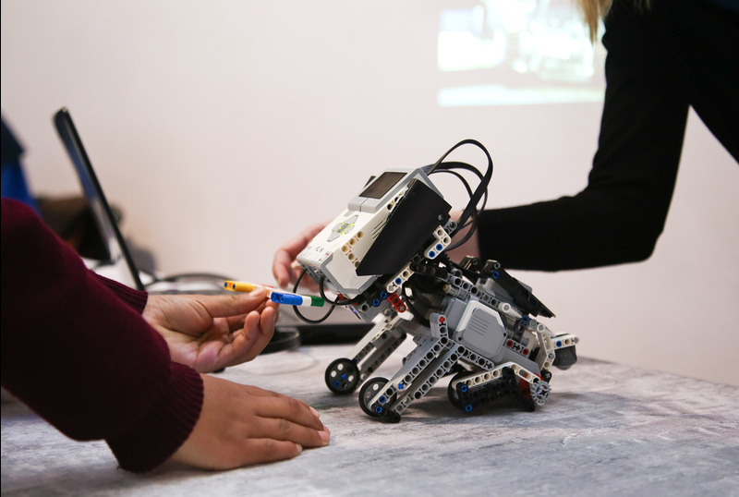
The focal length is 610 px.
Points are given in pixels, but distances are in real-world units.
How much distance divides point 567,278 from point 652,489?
1407 millimetres

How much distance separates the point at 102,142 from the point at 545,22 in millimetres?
2225

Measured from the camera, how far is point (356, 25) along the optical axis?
2.19 m

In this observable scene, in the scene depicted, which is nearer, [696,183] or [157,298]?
[157,298]

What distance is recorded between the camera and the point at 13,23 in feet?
10.1

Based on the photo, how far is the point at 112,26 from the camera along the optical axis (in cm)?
288

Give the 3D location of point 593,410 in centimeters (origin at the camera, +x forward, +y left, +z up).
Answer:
(81, -30, -21)

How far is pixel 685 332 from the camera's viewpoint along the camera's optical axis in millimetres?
1801

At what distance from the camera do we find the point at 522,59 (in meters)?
1.87

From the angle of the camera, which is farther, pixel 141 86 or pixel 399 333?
pixel 141 86

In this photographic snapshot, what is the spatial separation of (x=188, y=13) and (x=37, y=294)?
246 centimetres

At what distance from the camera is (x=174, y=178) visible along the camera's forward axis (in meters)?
2.84

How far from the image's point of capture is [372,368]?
34.8 inches

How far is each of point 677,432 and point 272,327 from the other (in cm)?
52

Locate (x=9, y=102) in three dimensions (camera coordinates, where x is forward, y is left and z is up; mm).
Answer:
(3176, 1872, 762)

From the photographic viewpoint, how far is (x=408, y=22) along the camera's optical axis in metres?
2.06

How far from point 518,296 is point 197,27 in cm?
229

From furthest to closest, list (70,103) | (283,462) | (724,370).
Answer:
1. (70,103)
2. (724,370)
3. (283,462)

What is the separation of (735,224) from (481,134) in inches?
30.3

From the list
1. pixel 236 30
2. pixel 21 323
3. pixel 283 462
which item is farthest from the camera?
pixel 236 30

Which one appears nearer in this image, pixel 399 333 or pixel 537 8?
pixel 399 333

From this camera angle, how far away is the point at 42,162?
323 centimetres

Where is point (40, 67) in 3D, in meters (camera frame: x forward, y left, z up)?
(3.08, 1.66, 0.91)
